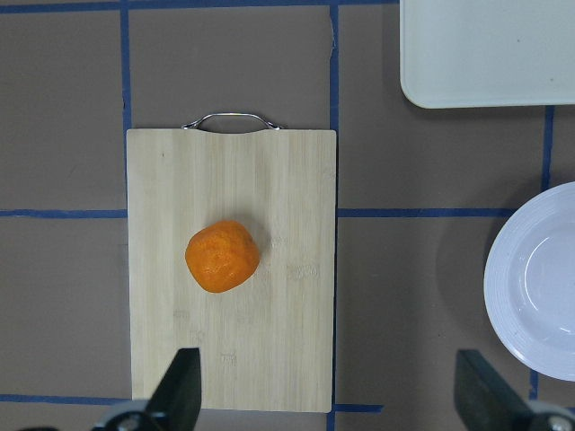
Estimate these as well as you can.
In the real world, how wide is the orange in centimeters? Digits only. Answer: 7
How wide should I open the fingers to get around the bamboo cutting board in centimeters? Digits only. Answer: 24
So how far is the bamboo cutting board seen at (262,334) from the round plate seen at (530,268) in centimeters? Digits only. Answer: 32
